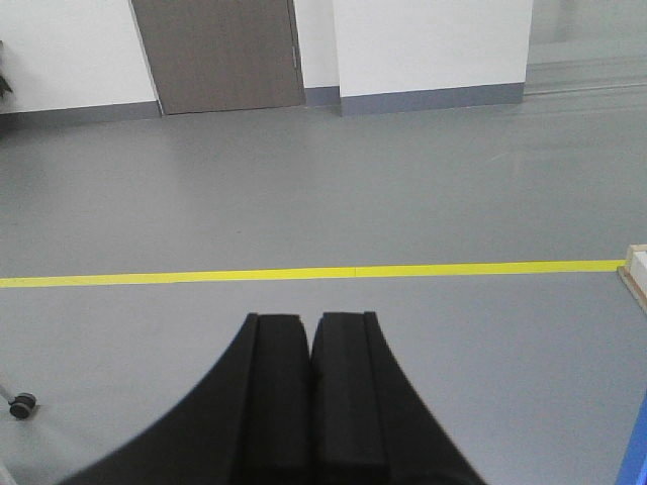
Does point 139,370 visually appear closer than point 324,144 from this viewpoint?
Yes

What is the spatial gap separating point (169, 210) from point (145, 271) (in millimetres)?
423

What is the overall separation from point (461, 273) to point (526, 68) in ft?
5.374

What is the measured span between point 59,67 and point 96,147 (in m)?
0.652

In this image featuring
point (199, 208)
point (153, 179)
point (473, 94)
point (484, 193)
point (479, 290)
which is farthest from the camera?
point (473, 94)

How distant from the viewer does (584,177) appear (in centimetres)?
190.8

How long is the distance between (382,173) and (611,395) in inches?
49.07

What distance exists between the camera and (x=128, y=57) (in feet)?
9.852

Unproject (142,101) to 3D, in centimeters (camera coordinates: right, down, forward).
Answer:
(-105.2, -74.4, 314.4)

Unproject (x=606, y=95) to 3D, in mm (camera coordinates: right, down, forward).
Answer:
(1502, -636, 2559)

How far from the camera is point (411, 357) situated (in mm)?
1258

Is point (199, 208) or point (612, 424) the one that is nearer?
point (612, 424)

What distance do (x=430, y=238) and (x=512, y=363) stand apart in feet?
1.853

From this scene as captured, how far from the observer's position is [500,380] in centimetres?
116.6

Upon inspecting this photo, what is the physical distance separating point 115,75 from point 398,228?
218.9cm

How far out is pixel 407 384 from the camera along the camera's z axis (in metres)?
0.109

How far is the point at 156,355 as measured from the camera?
4.523 ft

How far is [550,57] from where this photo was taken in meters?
2.614

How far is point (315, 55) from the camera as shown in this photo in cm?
287.0

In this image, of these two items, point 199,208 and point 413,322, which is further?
point 199,208

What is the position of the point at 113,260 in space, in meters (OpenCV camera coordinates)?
(-0.711, 0.144, 1.820)

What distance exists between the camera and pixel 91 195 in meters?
2.311

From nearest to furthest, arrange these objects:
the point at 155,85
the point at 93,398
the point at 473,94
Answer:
the point at 93,398, the point at 473,94, the point at 155,85
